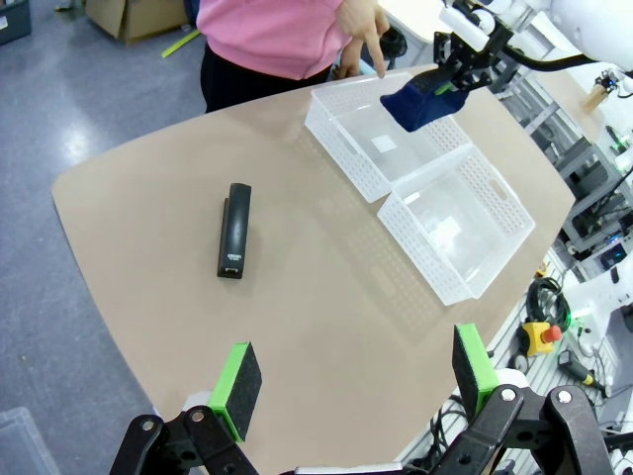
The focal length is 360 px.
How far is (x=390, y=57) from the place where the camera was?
1889mm

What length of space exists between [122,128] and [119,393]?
4.001 ft

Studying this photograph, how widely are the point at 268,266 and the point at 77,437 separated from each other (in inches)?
42.65

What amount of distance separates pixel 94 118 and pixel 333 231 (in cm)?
160.5

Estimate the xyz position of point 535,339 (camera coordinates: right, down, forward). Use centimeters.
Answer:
(51.4, 22.9, 71.7)

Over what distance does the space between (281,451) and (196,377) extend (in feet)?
0.444

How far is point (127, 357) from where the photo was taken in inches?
14.40

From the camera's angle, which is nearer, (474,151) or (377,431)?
(377,431)

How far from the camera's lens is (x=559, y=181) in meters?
0.938

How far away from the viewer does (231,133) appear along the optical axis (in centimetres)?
56.3

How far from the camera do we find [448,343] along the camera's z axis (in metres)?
0.529

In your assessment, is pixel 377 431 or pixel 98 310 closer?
pixel 98 310

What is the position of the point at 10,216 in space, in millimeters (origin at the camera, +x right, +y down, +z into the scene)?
(-1322, -114, 1135)

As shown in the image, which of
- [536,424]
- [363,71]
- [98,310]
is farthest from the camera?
[363,71]

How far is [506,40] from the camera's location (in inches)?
16.66

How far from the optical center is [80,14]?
5.888 ft

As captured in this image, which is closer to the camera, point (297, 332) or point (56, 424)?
point (297, 332)

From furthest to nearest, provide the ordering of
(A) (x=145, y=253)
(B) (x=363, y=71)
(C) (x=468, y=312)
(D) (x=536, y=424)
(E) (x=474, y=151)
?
(B) (x=363, y=71), (E) (x=474, y=151), (C) (x=468, y=312), (A) (x=145, y=253), (D) (x=536, y=424)

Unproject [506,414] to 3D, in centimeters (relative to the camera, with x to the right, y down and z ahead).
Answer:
(5.0, 4.6, 7.9)

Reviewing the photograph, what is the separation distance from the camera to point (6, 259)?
1.060 metres

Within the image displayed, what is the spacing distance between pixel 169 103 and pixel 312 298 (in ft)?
5.392

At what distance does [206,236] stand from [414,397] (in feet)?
1.214

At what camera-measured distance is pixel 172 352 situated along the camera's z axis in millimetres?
389
